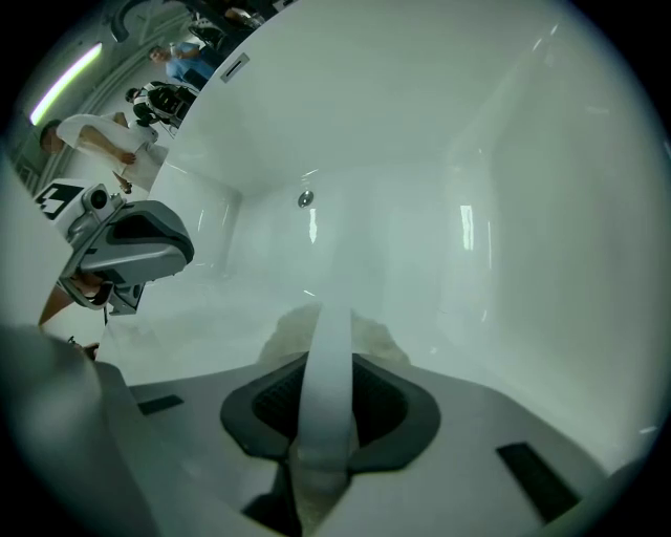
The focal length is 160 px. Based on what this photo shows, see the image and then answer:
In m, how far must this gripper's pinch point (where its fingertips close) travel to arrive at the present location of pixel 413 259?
0.305

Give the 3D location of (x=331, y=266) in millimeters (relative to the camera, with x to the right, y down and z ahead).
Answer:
(-10, -19, 426)

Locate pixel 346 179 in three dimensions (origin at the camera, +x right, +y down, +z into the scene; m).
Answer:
(0.035, -0.296, 0.457)

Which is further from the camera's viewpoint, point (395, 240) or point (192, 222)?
point (192, 222)

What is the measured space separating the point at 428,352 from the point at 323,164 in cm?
61.1

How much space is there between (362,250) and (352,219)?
3.79 inches

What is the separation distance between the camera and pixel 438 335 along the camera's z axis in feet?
0.926

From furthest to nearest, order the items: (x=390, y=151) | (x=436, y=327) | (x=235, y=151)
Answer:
(x=235, y=151), (x=390, y=151), (x=436, y=327)

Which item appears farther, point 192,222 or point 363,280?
point 192,222

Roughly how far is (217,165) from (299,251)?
0.611m

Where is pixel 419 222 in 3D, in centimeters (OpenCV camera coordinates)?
(19.9, -12.1, 34.1)

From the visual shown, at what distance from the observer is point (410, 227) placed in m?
0.350

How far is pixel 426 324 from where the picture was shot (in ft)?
0.983

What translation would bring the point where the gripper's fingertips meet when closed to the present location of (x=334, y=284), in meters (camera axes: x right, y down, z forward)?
(0.006, -0.025, 0.304)

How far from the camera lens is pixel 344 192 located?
0.453 m

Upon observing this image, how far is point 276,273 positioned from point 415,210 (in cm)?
45.3

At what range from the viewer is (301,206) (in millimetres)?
524

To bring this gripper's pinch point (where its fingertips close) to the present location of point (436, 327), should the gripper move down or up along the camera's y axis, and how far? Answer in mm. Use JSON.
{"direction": "down", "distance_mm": 58}

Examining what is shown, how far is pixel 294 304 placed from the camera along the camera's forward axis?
17.84 inches

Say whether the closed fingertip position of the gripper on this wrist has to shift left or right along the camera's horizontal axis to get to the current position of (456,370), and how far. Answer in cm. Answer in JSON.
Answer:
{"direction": "right", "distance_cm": 25.1}

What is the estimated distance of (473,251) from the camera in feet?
0.893

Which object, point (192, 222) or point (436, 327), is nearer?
point (436, 327)

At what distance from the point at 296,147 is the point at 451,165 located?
0.461m

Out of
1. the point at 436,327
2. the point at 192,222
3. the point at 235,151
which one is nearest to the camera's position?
the point at 436,327

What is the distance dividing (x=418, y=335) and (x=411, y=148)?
467 mm

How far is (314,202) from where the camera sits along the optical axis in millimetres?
501

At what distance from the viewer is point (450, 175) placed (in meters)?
0.310
